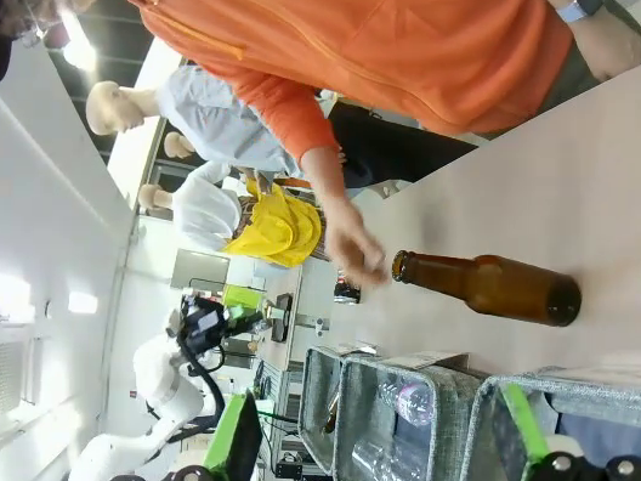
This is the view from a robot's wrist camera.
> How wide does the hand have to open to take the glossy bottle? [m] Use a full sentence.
Measured across, the glossy bottle comes to 0.052 m.
